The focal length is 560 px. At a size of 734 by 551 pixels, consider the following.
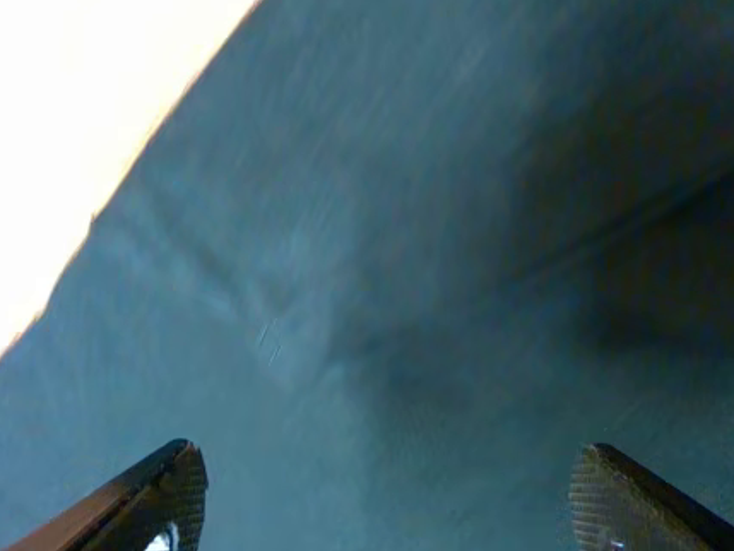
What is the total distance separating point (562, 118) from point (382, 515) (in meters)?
0.118

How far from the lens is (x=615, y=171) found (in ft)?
0.342

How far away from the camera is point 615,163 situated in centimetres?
10.4

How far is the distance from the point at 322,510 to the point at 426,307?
0.080 m

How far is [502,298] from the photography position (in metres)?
0.123

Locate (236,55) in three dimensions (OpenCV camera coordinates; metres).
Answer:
(-0.033, -0.056, 0.141)

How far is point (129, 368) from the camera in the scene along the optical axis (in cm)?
20.2

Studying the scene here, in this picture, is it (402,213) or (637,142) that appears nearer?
(637,142)

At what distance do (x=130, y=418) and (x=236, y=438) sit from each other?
5.4cm

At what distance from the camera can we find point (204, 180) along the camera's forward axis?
158 millimetres

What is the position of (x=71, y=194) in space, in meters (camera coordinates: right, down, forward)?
(-0.101, -0.028, 0.192)

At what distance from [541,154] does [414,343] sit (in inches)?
2.15

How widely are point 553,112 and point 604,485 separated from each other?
0.068 meters

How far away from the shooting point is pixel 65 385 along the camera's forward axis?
0.228m

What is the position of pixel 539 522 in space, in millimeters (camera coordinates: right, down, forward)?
(42, 60, 134)

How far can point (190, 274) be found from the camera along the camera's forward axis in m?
0.172

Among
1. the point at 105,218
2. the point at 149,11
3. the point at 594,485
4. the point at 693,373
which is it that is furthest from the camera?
the point at 105,218

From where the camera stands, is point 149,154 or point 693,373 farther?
point 149,154

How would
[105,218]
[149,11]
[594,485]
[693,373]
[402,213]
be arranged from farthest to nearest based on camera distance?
[105,218] → [149,11] → [402,213] → [693,373] → [594,485]

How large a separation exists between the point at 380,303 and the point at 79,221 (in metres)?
0.118

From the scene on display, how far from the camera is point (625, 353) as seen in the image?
0.369ft

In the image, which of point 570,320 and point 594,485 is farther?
point 570,320

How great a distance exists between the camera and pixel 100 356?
8.25 inches
